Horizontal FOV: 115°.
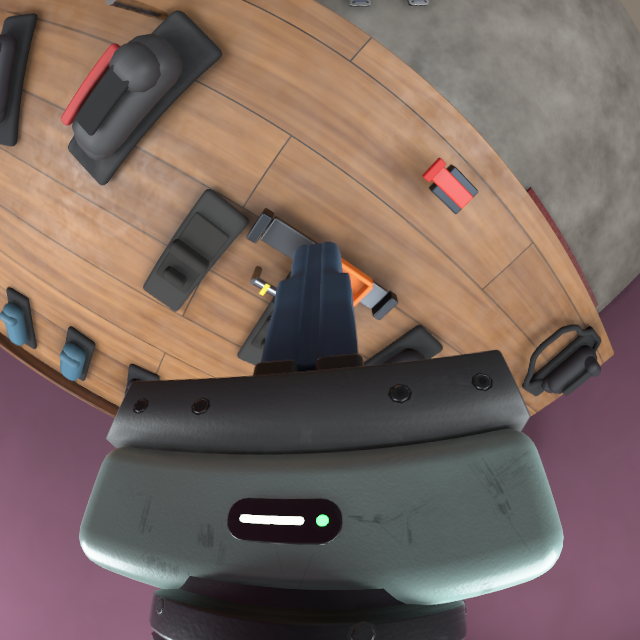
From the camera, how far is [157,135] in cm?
39.3

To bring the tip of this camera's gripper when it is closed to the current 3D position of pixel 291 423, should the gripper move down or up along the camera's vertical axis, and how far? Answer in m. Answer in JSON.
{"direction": "down", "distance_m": 0.045}

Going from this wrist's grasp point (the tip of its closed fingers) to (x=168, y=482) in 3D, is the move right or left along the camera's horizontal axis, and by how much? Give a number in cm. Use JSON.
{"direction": "left", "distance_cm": 2.9}

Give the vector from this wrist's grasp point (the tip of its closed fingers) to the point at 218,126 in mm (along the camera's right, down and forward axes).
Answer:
(-150, -261, 241)

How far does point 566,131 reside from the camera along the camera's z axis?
2.880 feet

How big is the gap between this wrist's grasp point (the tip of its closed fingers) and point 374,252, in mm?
396

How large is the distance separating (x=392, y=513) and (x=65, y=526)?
5.224 feet

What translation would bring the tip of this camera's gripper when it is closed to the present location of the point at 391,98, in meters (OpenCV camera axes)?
(0.100, -0.287, 0.212)

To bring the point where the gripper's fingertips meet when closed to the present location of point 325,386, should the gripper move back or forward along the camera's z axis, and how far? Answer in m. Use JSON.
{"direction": "back", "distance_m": 0.086}

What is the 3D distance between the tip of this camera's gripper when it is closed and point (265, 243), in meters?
0.394

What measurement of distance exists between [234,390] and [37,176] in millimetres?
703

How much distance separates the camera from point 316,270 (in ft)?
0.404

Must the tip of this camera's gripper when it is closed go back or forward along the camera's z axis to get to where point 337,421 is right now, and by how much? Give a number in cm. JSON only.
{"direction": "back", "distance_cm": 9.3}

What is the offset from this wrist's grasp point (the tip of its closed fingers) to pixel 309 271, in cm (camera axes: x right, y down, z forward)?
(-0.4, 0.6, -2.8)

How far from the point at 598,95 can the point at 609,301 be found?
1.253 m

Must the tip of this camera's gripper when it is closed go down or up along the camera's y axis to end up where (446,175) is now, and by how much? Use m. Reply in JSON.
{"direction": "up", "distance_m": 0.168}

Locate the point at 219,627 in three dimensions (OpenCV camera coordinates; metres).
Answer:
(-0.013, 0.040, 0.026)

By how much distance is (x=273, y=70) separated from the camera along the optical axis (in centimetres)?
34.1

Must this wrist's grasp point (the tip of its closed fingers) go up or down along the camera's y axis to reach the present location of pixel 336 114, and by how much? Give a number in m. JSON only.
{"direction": "up", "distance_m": 0.265}

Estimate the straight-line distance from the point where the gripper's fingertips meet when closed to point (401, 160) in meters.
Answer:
0.367
